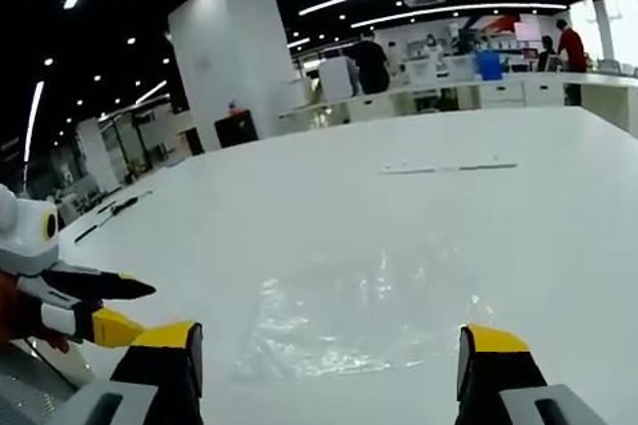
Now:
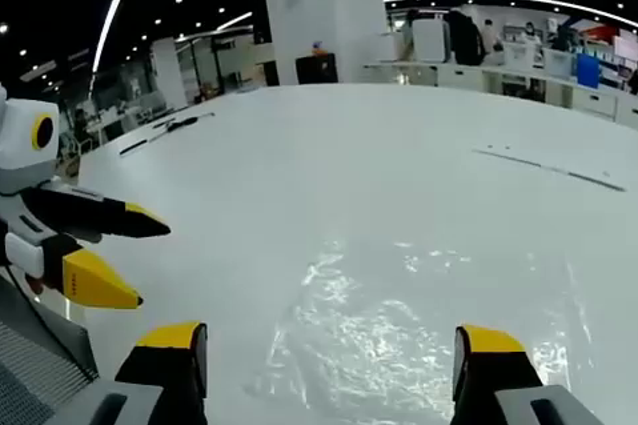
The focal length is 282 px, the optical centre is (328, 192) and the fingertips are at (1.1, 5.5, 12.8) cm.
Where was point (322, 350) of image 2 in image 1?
[283, 342]
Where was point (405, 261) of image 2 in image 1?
[337, 274]
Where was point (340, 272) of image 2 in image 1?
[284, 290]
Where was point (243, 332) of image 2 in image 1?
[216, 347]
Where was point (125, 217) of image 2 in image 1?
[120, 284]
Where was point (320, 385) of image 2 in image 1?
[287, 365]
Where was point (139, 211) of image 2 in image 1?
[131, 278]
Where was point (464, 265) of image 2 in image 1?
[383, 266]
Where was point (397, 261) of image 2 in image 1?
[330, 275]
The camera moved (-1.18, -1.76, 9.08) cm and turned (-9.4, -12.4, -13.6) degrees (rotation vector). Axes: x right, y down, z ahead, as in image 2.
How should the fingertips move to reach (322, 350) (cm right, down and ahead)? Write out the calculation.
Match in image 1: (283, 342)
Lens distortion: large, but it mostly cancels out here
Without the rotation = (283, 342) rotated by (9.4, 12.4, 13.6) degrees = (319, 278)
Shift in y = 278 - 350 = -72 px
Pixels from centre = 278 - 192 = 86 px
Depth = (focal length * move down - pixels from centre * move ahead) / shift = (282 * (-1.76) - 86 * 9.08) / (-72) = (-496.32 - 780.88) / (-72) = -1277.2 / (-72) = 17.7 cm
Right of the camera: about -0.4 cm
Down from the camera: about 11.2 cm
Offset = (right, down, depth) - fingertips = (-0.4, 11.2, 17.7) - (1.1, 5.5, 12.8) = (-1.5, 5.7, 4.9) cm
Between the fingers? no
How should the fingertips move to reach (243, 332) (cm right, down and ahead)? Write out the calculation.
Match in image 1: (216, 347)
Lens distortion: too large to triangulate
Depth by eye: about 19.7 cm
Right of the camera: about -6.7 cm
Down from the camera: about 11.1 cm
Offset = (right, down, depth) - fingertips = (-6.7, 11.1, 19.7) - (1.1, 5.5, 12.8) = (-7.8, 5.6, 6.9) cm
Between the fingers? no
